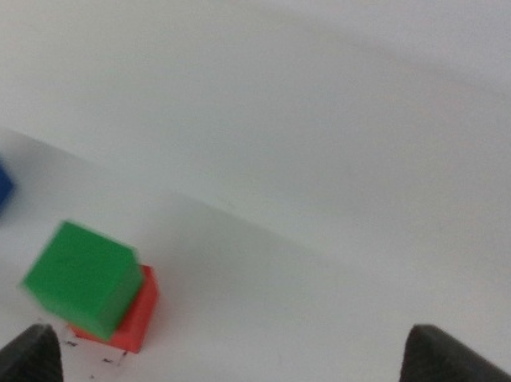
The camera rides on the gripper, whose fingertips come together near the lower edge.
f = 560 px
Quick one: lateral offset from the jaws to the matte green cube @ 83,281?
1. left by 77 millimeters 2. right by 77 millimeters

1

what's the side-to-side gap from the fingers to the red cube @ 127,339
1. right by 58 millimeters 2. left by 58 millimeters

2

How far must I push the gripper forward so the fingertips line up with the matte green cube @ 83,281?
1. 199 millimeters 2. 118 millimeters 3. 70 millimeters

1

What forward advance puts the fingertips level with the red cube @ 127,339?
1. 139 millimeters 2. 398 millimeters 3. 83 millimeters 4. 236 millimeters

4

